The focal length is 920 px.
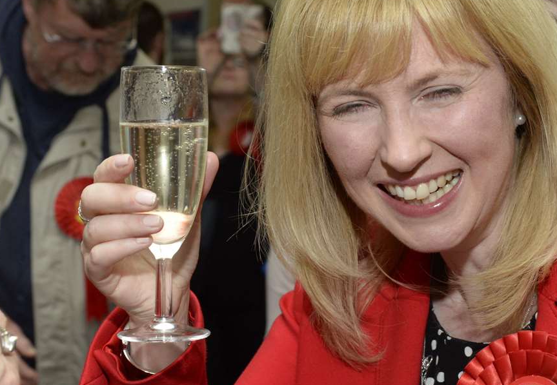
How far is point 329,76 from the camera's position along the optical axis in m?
1.35

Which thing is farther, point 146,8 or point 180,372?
point 146,8

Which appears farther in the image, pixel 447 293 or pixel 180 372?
pixel 447 293

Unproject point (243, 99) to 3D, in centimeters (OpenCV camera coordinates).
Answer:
(-13, -34, 338)

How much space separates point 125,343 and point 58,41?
172cm

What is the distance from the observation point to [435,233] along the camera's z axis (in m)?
1.35

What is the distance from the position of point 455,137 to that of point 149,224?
461 millimetres

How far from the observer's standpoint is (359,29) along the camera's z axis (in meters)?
1.30

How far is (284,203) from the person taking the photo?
159 centimetres

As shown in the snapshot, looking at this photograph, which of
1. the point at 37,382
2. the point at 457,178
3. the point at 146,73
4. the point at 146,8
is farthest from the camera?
the point at 146,8

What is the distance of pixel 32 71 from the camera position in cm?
296

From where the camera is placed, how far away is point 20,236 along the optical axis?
2899 mm

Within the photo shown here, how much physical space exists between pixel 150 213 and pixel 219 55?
7.43ft

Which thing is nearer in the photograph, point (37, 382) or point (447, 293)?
point (447, 293)

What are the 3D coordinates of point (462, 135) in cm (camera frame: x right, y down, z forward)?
(27, -8, 131)

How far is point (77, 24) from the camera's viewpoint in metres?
2.79

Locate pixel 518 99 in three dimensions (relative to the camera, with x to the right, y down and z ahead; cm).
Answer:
(37, -14, 140)

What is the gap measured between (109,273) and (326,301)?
40 centimetres

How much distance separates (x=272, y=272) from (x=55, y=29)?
3.76 ft

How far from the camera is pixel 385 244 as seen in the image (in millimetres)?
1609

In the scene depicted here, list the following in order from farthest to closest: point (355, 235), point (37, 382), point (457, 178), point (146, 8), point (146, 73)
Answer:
point (146, 8)
point (37, 382)
point (355, 235)
point (457, 178)
point (146, 73)

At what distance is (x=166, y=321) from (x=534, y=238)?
1.85 feet

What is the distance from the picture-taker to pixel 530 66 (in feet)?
4.41
